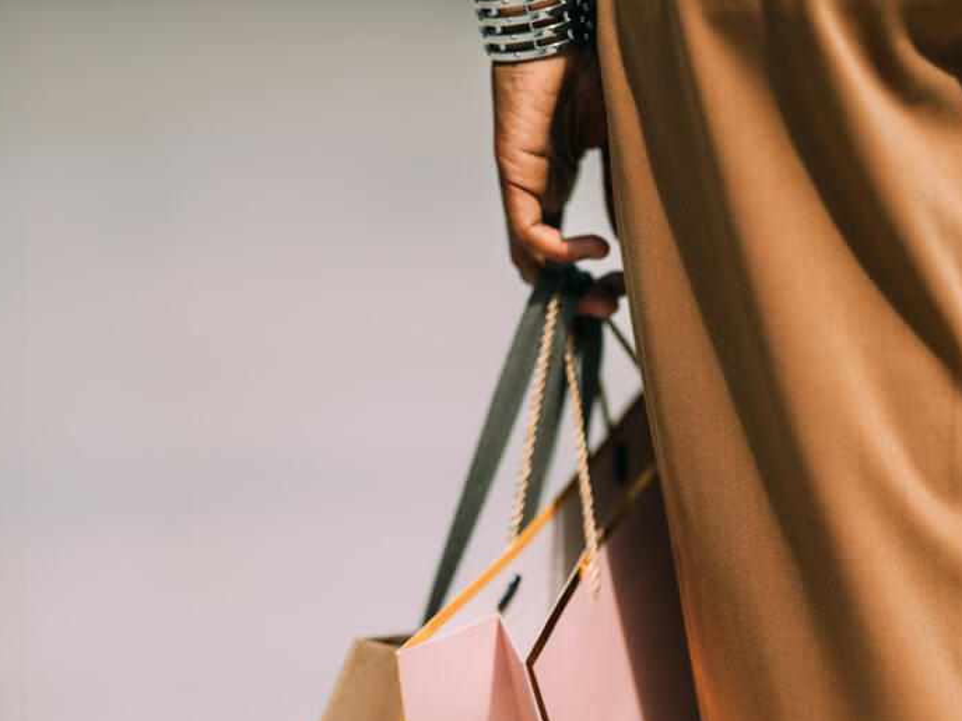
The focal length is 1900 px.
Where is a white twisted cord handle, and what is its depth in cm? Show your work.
Pixel: (585, 477)
Edges: (568, 340), (596, 594)
Apparent size = sqrt((596 - 568)^2 + (594 - 340)^2) = 256 px
True size ≈ 12.9 cm
Depth = focal length * true size / apparent size = 1900 * 12.9 / 256 = 95.7 cm
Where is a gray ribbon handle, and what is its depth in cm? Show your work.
Pixel: (509, 411)
Edges: (431, 618), (573, 266)
Apparent size = sqrt((573 - 431)^2 + (618 - 266)^2) = 380 px
True size ≈ 20.7 cm
Depth = focal length * true size / apparent size = 1900 * 20.7 / 380 = 103.5 cm
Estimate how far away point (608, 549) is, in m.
0.98
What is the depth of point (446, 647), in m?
0.93
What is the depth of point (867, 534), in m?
0.83
